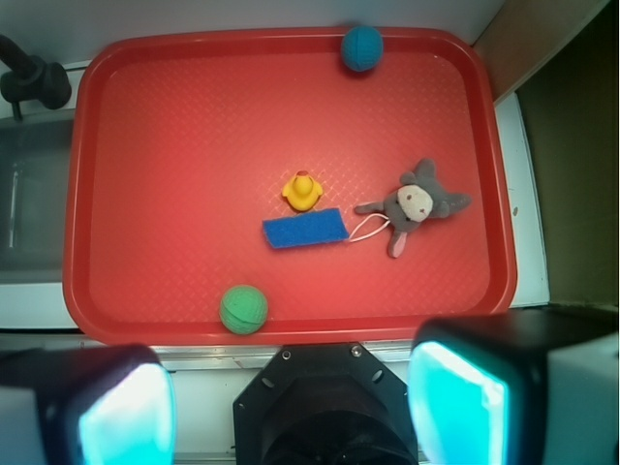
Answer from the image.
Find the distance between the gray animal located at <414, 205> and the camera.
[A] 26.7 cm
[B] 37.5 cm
A
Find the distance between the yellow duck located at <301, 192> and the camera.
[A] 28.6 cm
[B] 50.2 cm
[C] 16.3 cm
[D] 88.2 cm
A
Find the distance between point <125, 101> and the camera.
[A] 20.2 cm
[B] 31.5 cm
B
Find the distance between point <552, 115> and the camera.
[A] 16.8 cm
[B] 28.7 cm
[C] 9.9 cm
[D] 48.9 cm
B
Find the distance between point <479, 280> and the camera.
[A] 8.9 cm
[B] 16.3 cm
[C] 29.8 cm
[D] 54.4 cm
C
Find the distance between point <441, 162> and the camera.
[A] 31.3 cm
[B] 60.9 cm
A
